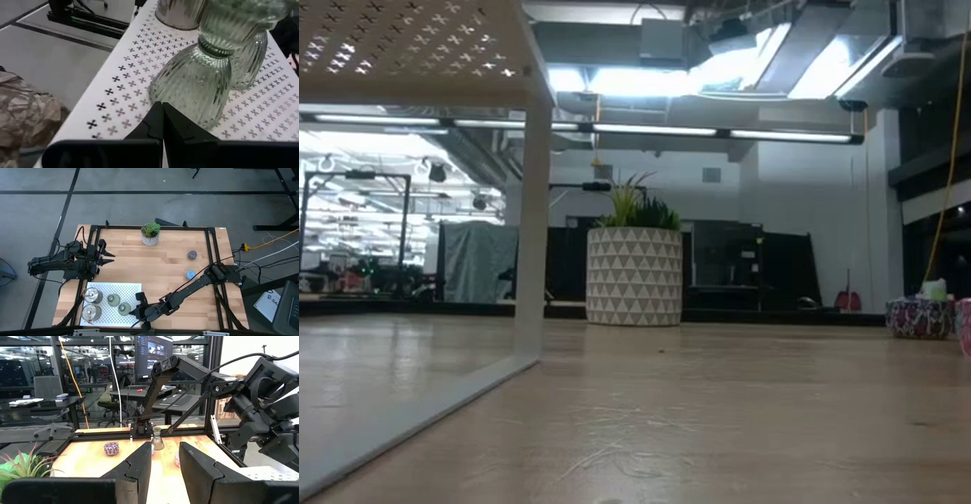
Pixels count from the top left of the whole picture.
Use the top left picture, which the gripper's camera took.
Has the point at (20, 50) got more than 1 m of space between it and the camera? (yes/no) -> yes
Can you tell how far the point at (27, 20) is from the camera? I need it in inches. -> It's 73.3 in away.
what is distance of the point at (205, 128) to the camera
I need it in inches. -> 4.9 in, roughly.
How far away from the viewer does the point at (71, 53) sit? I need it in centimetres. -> Close to 159.0 cm.
